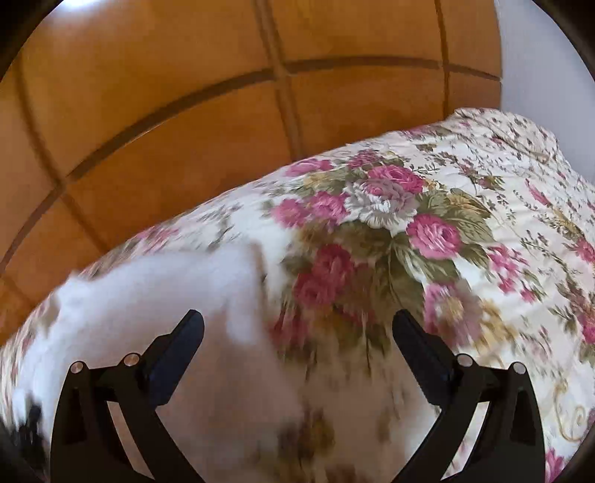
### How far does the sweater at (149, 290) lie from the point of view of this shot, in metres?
0.19m or so.

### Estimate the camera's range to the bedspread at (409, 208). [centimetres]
Estimated at 20cm.

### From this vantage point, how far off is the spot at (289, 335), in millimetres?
Around 143mm.

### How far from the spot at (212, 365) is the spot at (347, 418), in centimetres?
About 9cm.

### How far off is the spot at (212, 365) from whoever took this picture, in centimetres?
The camera is 13cm from the spot at (212, 365).

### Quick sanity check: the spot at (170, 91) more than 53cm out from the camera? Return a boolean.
false

